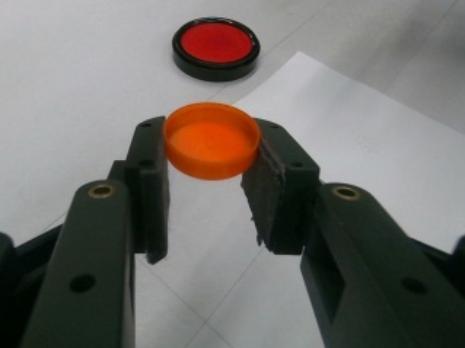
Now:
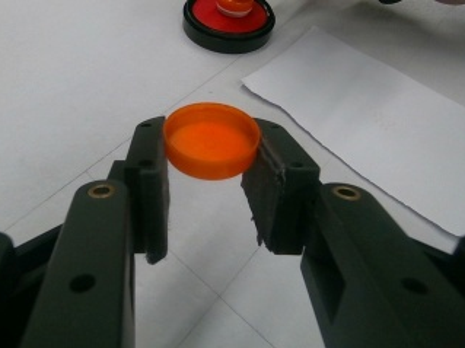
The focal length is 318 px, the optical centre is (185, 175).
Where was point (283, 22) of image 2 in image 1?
[268, 50]
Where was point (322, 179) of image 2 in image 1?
hidden
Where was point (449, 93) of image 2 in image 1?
[432, 113]
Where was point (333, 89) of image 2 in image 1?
[318, 113]
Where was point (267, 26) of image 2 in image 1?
[252, 54]
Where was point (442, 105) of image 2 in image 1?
[425, 125]
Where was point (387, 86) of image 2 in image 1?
[370, 108]
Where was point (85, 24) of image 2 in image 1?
[79, 58]
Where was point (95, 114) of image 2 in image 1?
[87, 145]
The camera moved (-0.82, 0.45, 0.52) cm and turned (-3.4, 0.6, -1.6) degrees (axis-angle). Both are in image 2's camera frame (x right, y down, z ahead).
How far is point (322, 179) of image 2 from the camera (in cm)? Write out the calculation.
Same point in image 1: hidden, so can't triangulate
Depth by eye ≈ 17.4 cm
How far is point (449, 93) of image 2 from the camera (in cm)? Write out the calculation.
Same point in image 1: (432, 113)
Lens distortion: small
With the camera's turn undone = (432, 113) rotated by (3.4, -0.6, 1.6) degrees = (432, 101)
Parallax in x = 432 - 449 = -17 px
Pixels from centre = 432 - 185 = 247 px
Depth = (focal length · move right - pixels from centre · move ahead) / parallax = (318 · (-0.82) - 247 · 0.52) / (-17) = (-260.76 - 128.44) / (-17) = -389.2 / (-17) = 22.9 cm
